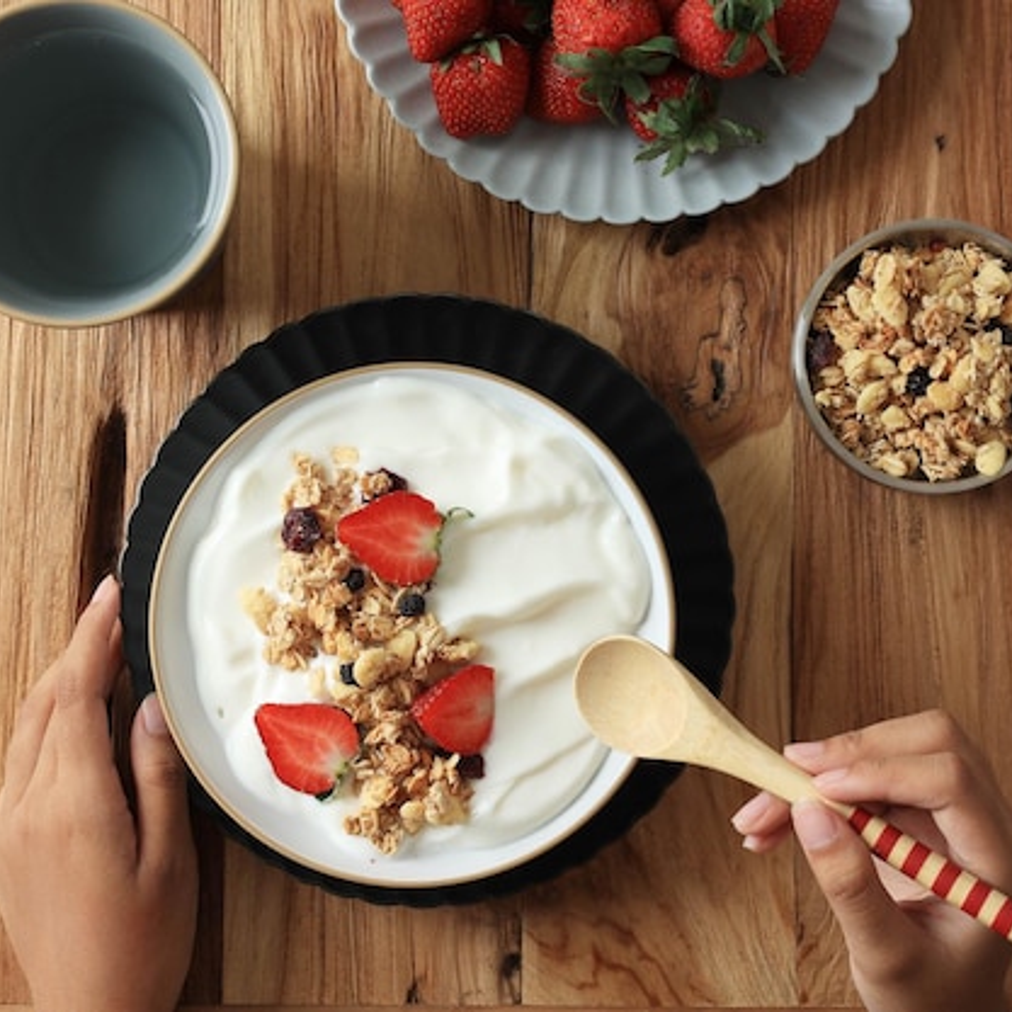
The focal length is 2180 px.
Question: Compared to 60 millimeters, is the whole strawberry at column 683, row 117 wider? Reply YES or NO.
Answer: NO.

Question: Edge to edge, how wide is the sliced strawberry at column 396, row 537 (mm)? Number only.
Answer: 27

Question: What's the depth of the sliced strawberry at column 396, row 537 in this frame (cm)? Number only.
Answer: 57.4

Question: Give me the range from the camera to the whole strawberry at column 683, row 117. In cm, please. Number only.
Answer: 61.3

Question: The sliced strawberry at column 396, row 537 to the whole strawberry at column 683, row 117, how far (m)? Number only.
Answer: 0.147

